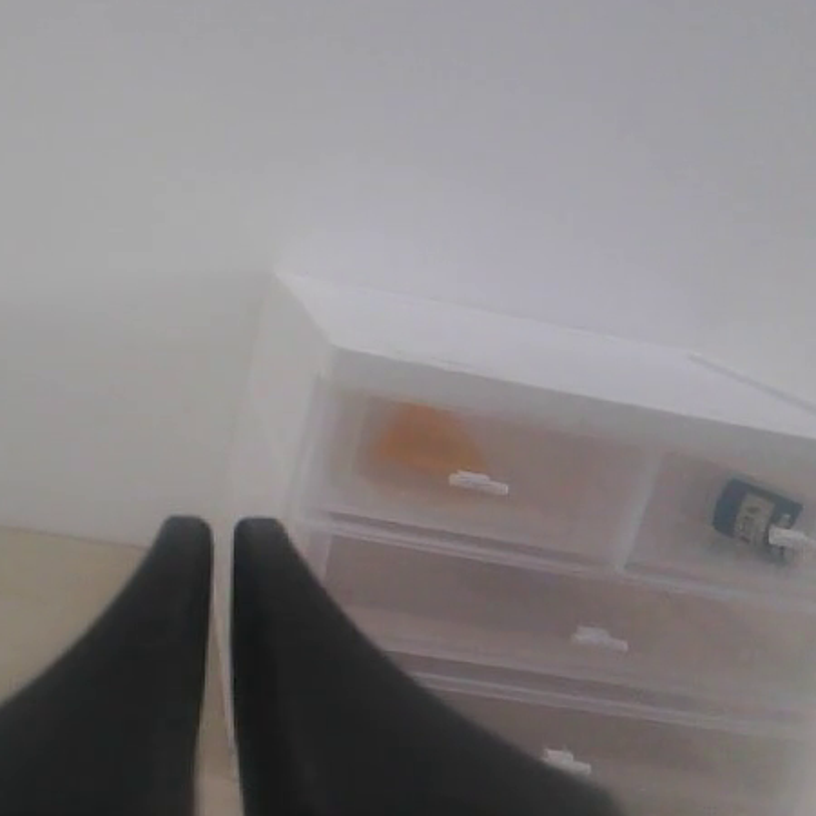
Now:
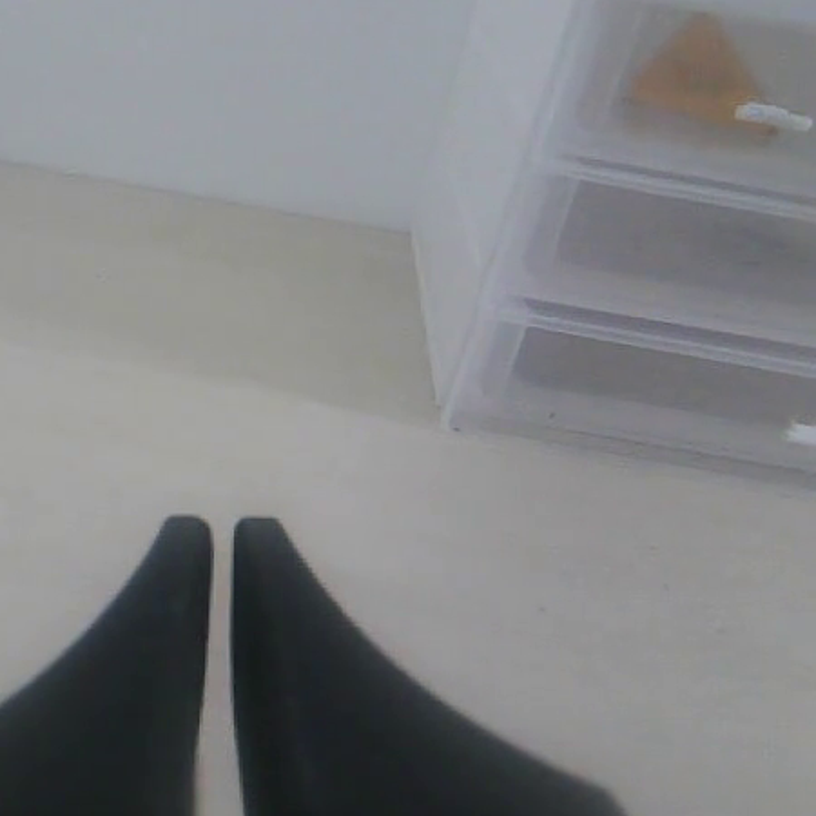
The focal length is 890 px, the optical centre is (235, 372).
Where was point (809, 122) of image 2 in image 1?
[506, 488]
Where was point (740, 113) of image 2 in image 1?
[453, 480]
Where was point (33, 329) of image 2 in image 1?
out of view
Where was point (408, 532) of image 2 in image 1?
out of view
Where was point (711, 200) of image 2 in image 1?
[442, 550]
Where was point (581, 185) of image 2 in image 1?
[336, 536]
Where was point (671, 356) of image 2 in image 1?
[432, 688]
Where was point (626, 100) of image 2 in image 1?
[365, 466]
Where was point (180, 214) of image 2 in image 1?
out of view
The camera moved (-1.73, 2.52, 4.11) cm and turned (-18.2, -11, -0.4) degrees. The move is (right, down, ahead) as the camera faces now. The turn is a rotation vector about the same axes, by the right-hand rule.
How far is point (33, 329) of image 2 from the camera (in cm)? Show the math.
Match in image 1: out of view, so can't triangulate
Depth: about 51.1 cm
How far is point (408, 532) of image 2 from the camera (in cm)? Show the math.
Match in image 1: out of view, so can't triangulate
Depth: about 40.9 cm
